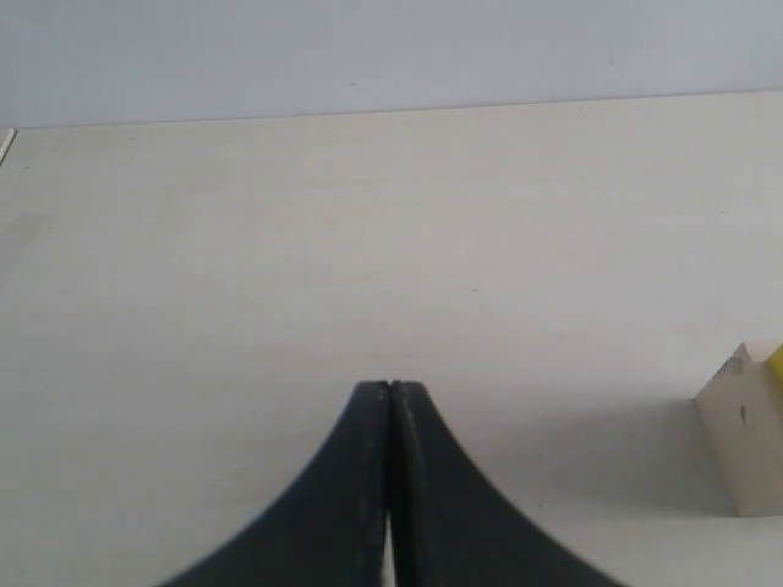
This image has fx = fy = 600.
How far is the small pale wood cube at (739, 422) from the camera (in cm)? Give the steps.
Real size: about 10.7 cm
Opposite edges: (739, 346), (739, 514)
Apparent size = 514 - 346 = 168 px
Distance from the camera = focal length * real size / apparent size = 600 * 10.7 / 168 = 38.2 cm
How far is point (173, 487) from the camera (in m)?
0.402
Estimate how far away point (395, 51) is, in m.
0.574
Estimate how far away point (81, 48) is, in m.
0.557
